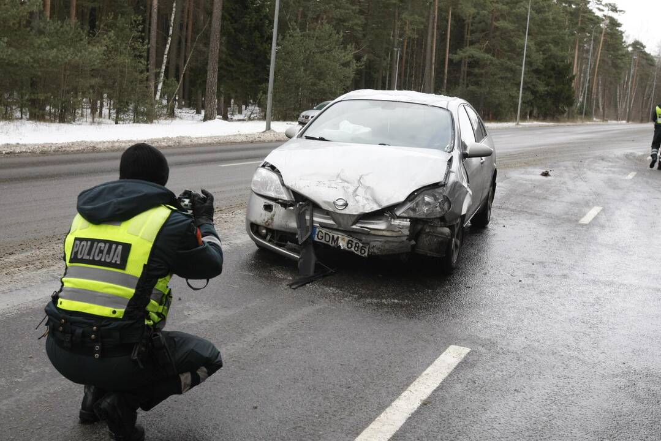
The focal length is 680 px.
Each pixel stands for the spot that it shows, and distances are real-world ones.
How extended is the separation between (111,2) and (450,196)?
4523 cm

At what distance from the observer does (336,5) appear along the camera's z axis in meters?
54.4

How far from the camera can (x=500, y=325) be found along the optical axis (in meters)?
5.38

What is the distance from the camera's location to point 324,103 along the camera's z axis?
34500mm

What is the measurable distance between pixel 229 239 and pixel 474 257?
276 centimetres

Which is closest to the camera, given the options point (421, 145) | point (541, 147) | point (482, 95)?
point (421, 145)

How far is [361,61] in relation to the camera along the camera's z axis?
4406 cm

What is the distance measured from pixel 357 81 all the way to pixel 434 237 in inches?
2838

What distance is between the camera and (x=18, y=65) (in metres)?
22.9

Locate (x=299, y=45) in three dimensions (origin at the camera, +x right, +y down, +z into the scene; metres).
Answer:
(-1.66, -9.48, 37.03)

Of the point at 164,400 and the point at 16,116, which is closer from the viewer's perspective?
the point at 164,400

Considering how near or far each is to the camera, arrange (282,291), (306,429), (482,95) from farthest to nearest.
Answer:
(482,95) → (282,291) → (306,429)

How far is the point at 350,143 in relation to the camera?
7246 mm

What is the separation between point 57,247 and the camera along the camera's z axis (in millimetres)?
6992

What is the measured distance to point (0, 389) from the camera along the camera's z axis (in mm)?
3787

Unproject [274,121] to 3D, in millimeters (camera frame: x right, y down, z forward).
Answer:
(-3218, -5650, 39000)

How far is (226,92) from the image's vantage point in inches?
1864

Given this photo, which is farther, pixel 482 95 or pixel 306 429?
pixel 482 95

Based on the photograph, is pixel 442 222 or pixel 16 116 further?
pixel 16 116

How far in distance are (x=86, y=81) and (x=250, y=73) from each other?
21383mm

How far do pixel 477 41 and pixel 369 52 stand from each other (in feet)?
36.3

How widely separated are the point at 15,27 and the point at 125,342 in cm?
2329

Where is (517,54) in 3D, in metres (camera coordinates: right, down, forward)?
(17.28, -15.28, 62.97)
